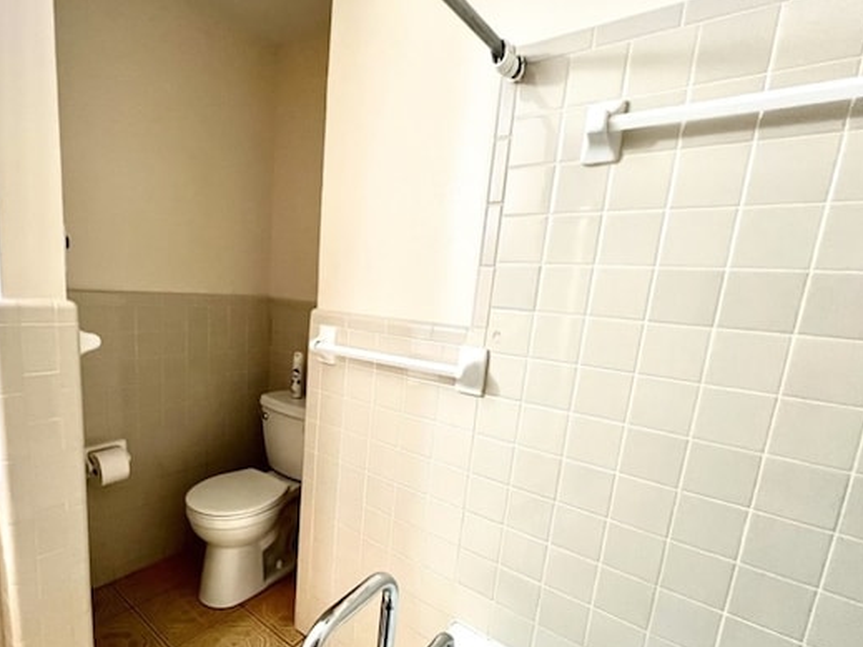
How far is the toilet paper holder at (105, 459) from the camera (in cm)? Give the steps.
Edges: (85, 460), (131, 460)
Physical size ≈ 16.4 cm
Size in the image = 131 - 85 = 46 px
Focal length ≈ 440 px
Depth = focal length · physical size / size in the image = 440 · 16.4 / 46 = 156.9 cm
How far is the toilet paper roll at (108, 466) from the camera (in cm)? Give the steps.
Edges: (107, 445), (107, 486)
Physical size ≈ 14.1 cm
Size in the image = 486 - 445 = 41 px
Depth = focal length · physical size / size in the image = 440 · 14.1 / 41 = 151.3 cm
